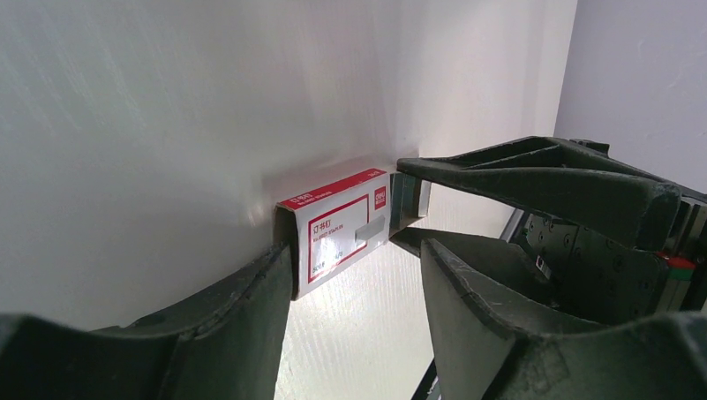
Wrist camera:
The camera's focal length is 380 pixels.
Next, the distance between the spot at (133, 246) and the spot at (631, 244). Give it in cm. 14.3
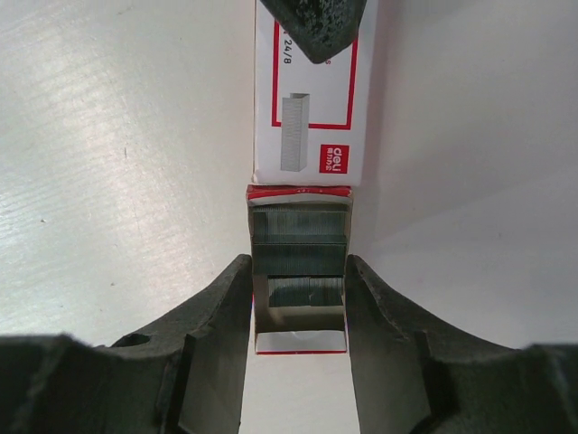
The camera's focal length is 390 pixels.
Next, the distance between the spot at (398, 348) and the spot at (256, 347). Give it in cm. 9.6
